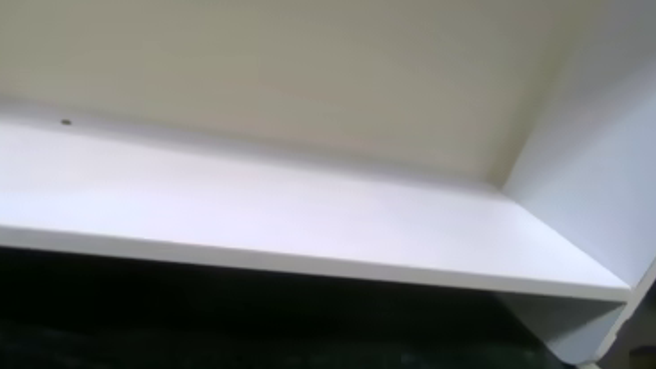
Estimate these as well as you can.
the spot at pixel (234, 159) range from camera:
0.46 m.
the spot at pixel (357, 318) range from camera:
0.47 m.
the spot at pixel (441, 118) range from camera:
0.58 m.
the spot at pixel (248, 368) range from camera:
0.37 m.
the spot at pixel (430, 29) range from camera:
0.54 m.
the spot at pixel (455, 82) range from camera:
0.57 m.
